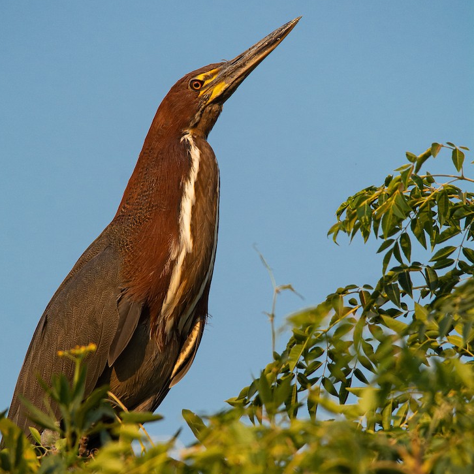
<question>Camera distance of the point at <160, 339>?</question>
<answer>112.1 centimetres</answer>
<question>Camera distance of the point at <207, 173>?</question>
<answer>115.9 centimetres</answer>
<question>Camera distance of the rufescent tiger-heron?</question>
<answer>111.4 centimetres</answer>
<question>Camera distance of the point at <147, 403>?</question>
<answer>115.4 centimetres</answer>
<question>Camera distance of the point at <200, 84>?</question>
<answer>121.6 centimetres</answer>
<question>Distance between the rufescent tiger-heron at <146, 256> and the point at <207, 173> please</question>
<answer>10.4 centimetres</answer>
